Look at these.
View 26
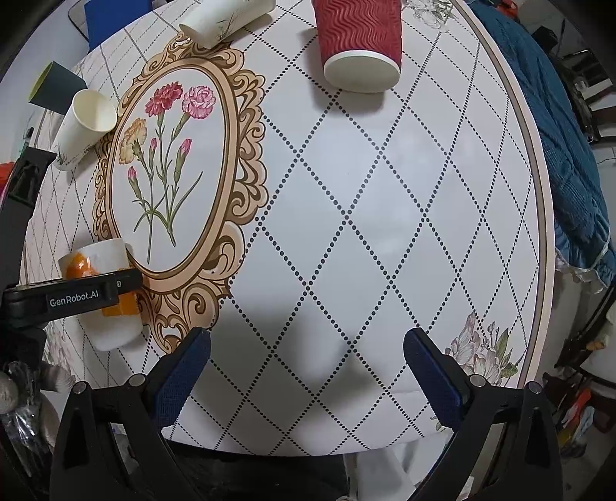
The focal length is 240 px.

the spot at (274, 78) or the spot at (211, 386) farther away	spot at (211, 386)
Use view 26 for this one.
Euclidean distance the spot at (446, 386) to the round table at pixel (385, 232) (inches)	5
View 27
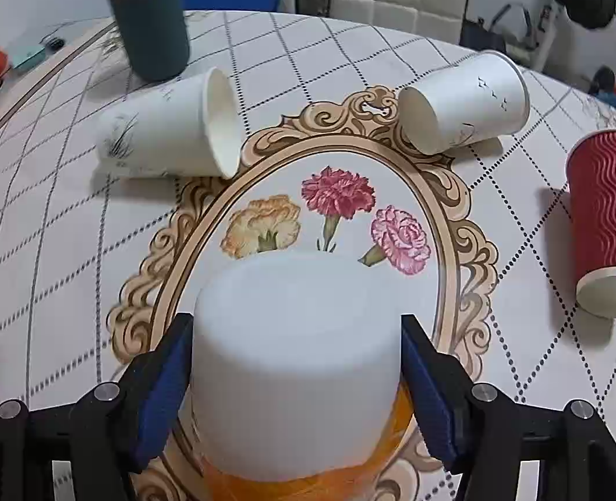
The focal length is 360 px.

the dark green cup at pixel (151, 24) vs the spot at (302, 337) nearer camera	spot at (302, 337)
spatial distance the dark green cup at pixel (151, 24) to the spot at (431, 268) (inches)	12
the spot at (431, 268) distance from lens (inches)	8
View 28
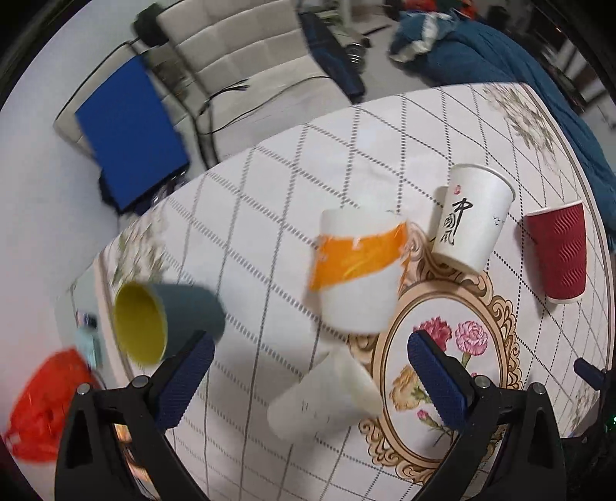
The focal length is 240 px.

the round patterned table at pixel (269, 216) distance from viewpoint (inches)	10
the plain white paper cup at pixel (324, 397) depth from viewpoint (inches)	7
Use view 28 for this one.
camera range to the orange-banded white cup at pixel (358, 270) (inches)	7
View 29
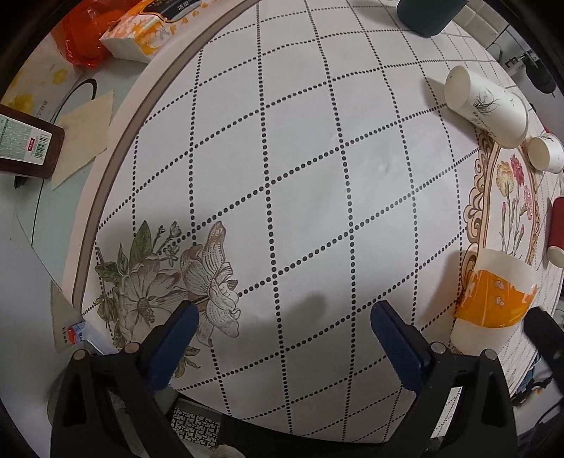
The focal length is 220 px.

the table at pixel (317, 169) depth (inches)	6
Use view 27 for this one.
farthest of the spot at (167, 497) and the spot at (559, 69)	spot at (559, 69)
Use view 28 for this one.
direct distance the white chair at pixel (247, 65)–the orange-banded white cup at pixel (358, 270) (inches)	34
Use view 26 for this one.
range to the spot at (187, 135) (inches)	7
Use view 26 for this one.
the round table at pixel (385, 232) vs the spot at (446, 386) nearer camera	spot at (446, 386)
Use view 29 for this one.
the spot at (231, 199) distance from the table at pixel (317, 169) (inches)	3
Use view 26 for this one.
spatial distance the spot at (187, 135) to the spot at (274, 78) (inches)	4
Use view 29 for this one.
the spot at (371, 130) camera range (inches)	6
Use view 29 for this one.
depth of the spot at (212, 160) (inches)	6
